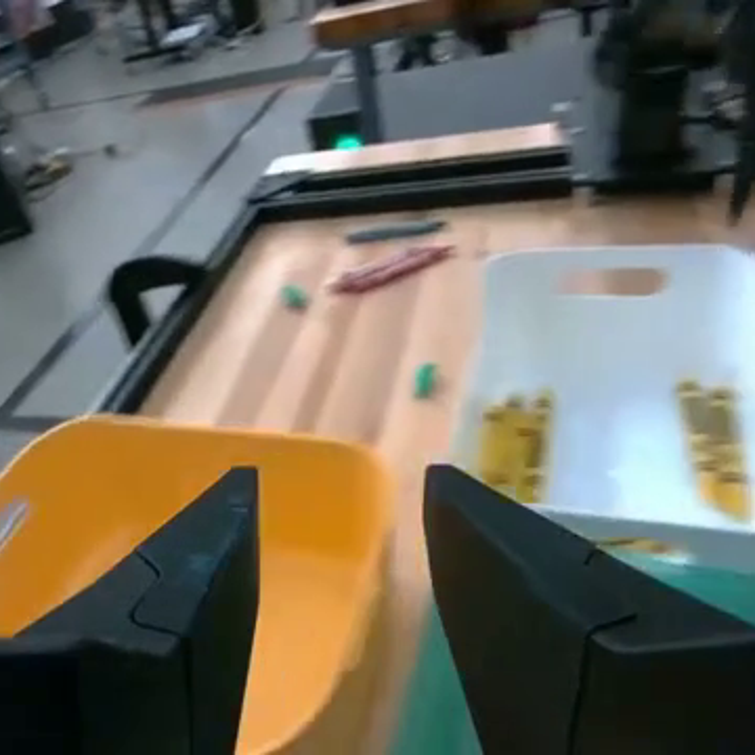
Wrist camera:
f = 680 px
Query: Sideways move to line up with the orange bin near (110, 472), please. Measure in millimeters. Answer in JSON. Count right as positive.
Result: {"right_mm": -109}
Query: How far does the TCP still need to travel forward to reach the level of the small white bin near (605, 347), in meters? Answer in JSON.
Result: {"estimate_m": 0.290}
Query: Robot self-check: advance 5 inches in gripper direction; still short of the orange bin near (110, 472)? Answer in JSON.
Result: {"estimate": true}
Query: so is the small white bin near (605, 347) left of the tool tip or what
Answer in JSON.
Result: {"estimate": false}
